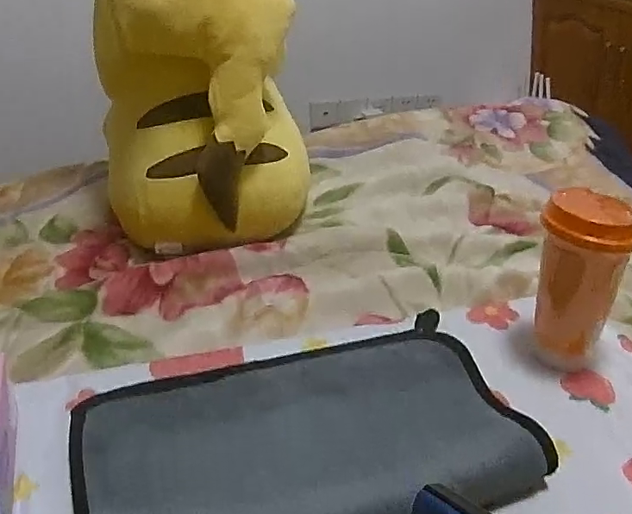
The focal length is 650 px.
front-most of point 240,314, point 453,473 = point 453,473
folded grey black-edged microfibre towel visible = yep
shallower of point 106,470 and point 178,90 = point 106,470
